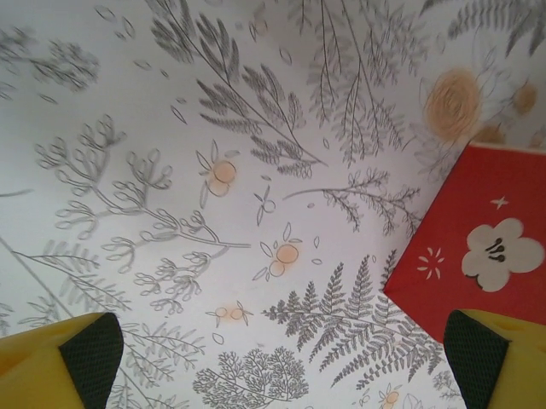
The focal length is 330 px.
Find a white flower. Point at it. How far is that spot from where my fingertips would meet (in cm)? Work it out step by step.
Where the fingertips would meet: at (282, 326), depth ~ 9.4 cm
White flower: at (486, 247), depth ~ 16.7 cm
Forward = object depth - fingertip depth = 16.7 - 9.4 = 7.3 cm
Right of the fingertips ~ 10.5 cm
Down from the fingertips ~ -1.3 cm
Distance = sqrt(forward**2 + right**2 + down**2) = sqrt(7.3**2 + 10.5**2 + (-1.3)**2) = 12.9 cm
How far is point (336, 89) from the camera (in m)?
0.17
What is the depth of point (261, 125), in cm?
16.0
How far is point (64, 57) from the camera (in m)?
0.13
